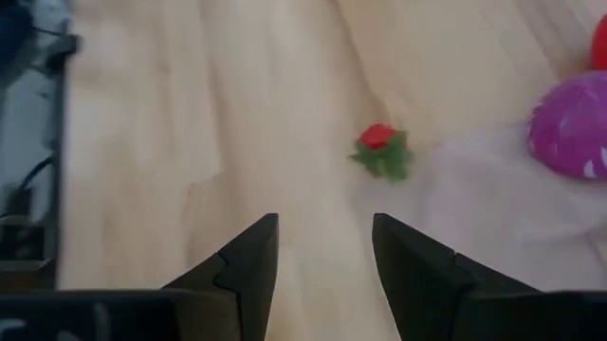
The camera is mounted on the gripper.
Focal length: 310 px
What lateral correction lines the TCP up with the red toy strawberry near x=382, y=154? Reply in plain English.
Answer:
The side-to-side move that centers the gripper on the red toy strawberry near x=382, y=154 is 4 cm to the right.
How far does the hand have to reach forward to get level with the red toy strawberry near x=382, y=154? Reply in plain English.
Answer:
Along where the gripper points, the separation between its tips and the red toy strawberry near x=382, y=154 is 9 cm.
